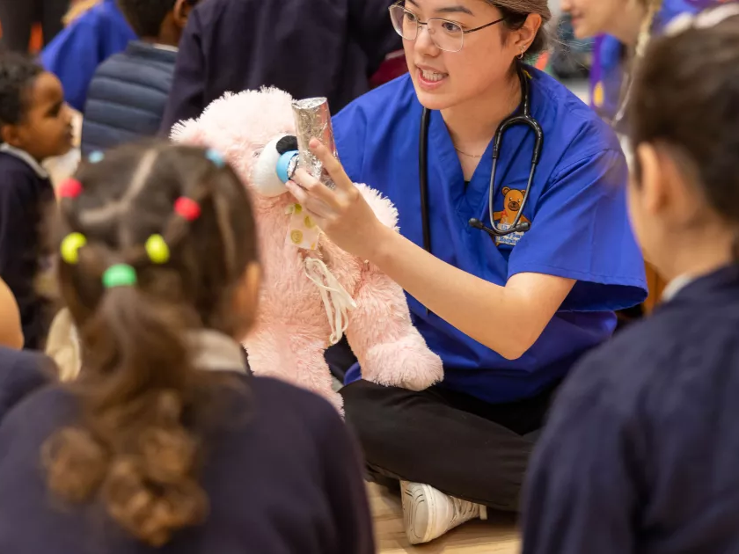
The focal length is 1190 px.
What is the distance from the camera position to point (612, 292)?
1818 millimetres

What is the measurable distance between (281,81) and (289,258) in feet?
3.04

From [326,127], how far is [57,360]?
46cm

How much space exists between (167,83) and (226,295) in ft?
6.78

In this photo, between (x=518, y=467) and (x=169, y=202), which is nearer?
(x=169, y=202)

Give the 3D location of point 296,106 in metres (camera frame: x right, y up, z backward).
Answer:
(-0.09, 0.22, -1.52)

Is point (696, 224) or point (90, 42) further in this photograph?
point (90, 42)

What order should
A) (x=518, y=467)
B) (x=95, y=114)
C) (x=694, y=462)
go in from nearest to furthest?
(x=694, y=462)
(x=518, y=467)
(x=95, y=114)

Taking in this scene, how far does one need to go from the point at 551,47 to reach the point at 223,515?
4.17ft

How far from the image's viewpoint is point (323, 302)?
1706 mm

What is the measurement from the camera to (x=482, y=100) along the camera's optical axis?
1838 millimetres

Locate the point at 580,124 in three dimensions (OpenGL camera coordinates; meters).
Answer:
(0.32, 0.23, -1.80)

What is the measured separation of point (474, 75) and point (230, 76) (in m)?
0.94

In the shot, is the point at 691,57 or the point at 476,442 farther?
the point at 476,442

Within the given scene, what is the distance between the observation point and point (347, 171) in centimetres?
191

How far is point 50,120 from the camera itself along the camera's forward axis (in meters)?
2.99

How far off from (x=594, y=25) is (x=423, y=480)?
1.24m

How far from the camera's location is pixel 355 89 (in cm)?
256

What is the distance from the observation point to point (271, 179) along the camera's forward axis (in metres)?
1.61

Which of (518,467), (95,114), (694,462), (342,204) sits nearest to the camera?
(694,462)

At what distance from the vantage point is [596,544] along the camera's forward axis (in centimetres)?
86

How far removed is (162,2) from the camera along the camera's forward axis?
2964 mm

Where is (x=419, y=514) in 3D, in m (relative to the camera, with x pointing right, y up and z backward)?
(0.08, -0.38, -1.92)
